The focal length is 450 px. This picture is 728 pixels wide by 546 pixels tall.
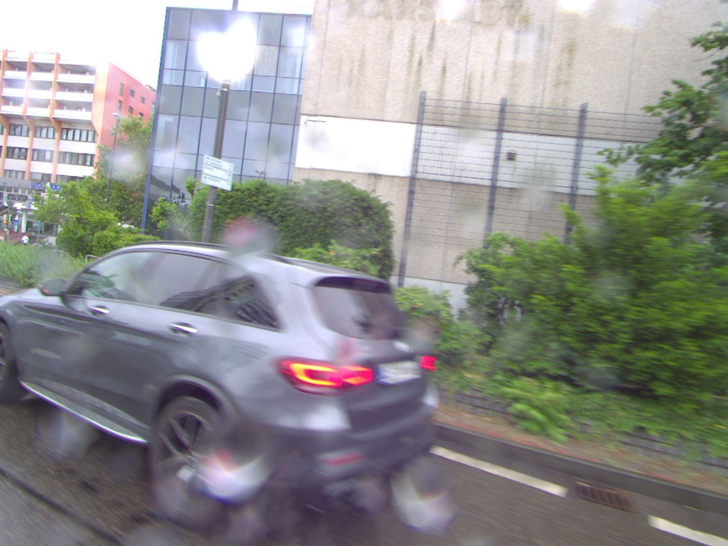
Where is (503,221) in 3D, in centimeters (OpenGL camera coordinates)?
(425, 150, -1380)

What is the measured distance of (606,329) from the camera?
5.60m

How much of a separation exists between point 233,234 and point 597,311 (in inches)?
435

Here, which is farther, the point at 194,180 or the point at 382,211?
the point at 194,180

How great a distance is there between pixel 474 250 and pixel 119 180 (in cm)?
3991

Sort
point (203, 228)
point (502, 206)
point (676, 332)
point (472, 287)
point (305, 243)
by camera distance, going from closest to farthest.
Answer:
point (676, 332), point (472, 287), point (305, 243), point (502, 206), point (203, 228)

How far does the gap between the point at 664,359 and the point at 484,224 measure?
9062mm

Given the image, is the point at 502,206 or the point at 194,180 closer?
the point at 502,206

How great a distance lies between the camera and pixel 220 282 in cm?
293

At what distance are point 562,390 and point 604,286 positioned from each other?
1444mm

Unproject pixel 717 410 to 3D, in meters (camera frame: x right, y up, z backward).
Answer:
(4.10, -1.54, -5.20)

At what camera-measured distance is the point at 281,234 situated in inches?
509

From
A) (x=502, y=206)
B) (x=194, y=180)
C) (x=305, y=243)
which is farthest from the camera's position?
(x=194, y=180)

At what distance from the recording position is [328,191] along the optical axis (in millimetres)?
11977

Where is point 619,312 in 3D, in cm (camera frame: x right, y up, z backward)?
(313, -47, -551)

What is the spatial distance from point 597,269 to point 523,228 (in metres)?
7.66

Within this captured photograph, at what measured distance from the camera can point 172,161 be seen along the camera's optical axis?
10.0 metres

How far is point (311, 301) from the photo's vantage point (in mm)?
2699

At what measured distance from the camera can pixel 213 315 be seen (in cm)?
270

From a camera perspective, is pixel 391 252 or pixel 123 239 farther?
pixel 123 239

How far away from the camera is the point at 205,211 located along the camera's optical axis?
47.9 ft

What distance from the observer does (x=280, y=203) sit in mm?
12996

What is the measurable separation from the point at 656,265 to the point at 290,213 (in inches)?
364
